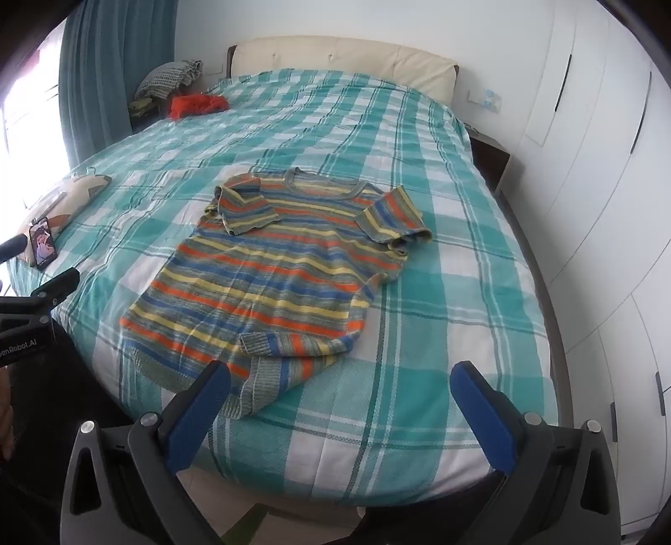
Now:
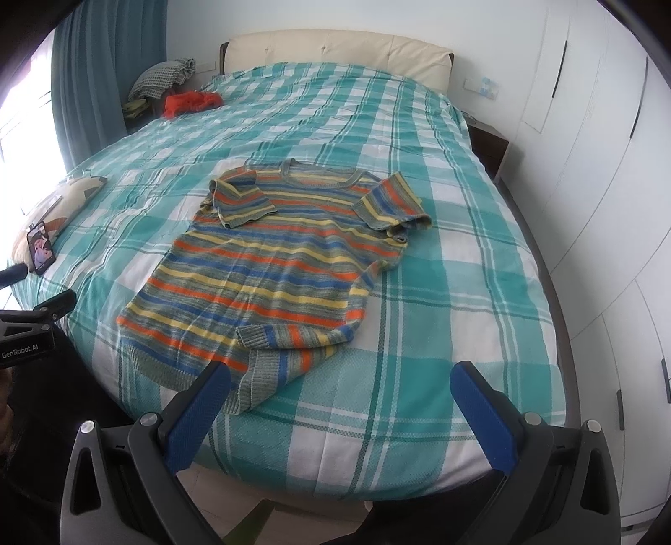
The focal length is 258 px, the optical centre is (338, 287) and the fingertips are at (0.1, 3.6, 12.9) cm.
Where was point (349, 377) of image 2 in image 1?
[348, 386]
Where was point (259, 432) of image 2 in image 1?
[260, 437]
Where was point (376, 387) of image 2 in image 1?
[374, 395]
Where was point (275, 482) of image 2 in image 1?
[273, 486]
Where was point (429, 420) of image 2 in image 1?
[424, 429]
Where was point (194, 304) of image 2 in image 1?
[197, 309]
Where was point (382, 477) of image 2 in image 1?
[377, 483]
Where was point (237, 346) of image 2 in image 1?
[239, 352]
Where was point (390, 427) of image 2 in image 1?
[386, 435]
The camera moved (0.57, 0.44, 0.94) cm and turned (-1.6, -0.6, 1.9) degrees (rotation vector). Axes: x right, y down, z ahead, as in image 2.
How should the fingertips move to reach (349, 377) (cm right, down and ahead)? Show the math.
In image 1: (348, 386)
Lens distortion: small
Corrected for the turn = (348, 386) rotated by (1.6, 0.6, -1.9) degrees = (354, 377)
Parallax in x = 354 - 349 = 5 px, too small to triangulate
Estimated depth ≈ 26.2 cm
Right of the camera ≈ 1.2 cm
Down from the camera ≈ 9.6 cm
From the fingertips = (right, down, depth) - fingertips = (1.2, 9.6, 26.2) - (0.1, 3.6, 12.9) = (1.1, 6.0, 13.3) cm
Between the fingers? no
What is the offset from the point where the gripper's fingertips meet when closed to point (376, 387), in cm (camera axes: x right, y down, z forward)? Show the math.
In image 1: (374, 395)
Lens distortion: small
Corrected for the turn = (374, 395) rotated by (1.6, 0.6, -1.9) degrees = (380, 386)
Parallax in x = 380 - 376 = 4 px, too small to triangulate
Estimated depth ≈ 25.9 cm
Right of the camera ≈ 4.0 cm
Down from the camera ≈ 10.6 cm
From the fingertips = (right, down, depth) - fingertips = (4.0, 10.6, 25.9) - (0.1, 3.6, 12.9) = (3.9, 7.0, 13.0) cm
Between the fingers? no
